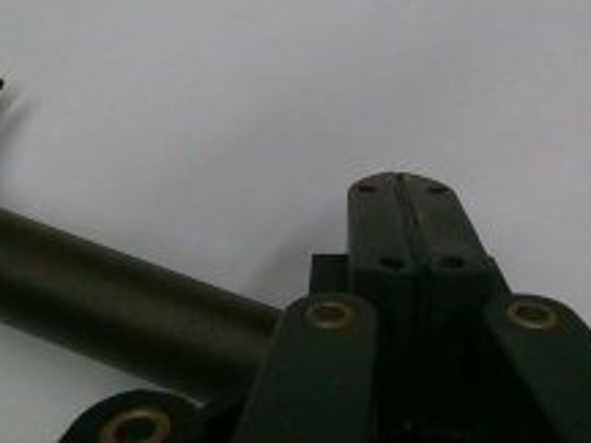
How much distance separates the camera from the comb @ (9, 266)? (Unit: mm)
About 98 mm
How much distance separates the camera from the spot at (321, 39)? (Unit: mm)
About 139 mm
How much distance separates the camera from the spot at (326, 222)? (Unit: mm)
About 122 mm
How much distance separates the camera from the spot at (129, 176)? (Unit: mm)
About 127 mm
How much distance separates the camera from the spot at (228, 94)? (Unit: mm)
About 134 mm
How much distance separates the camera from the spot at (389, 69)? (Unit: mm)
About 136 mm
